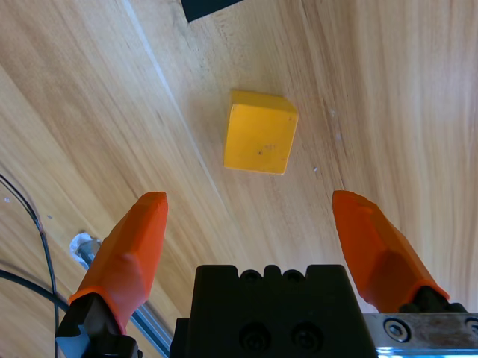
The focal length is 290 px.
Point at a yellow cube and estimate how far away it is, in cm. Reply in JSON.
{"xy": [263, 119], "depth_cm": 16.7}
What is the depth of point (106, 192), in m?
0.228
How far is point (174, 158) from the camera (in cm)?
21.7
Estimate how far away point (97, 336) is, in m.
0.080
